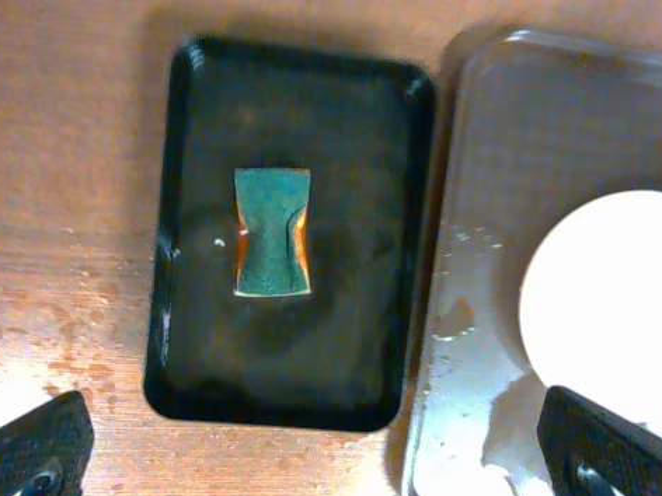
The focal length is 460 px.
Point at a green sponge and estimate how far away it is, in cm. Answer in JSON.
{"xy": [271, 188], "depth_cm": 33.1}
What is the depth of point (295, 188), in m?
0.334
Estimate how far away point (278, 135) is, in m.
0.357
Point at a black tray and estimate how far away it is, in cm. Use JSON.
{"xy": [281, 362], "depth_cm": 36.7}
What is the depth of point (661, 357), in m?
0.392
